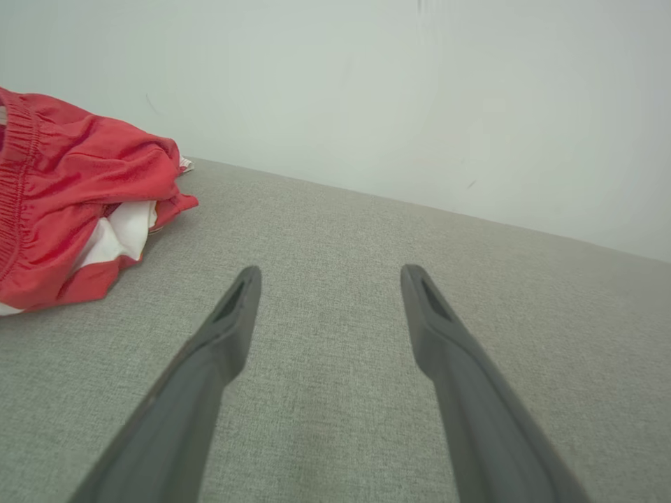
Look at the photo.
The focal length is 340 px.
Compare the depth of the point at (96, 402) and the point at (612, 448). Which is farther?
the point at (612, 448)

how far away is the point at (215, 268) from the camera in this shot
~0.264 m

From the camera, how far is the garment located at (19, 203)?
~0.209 m

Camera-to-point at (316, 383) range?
~0.202 m

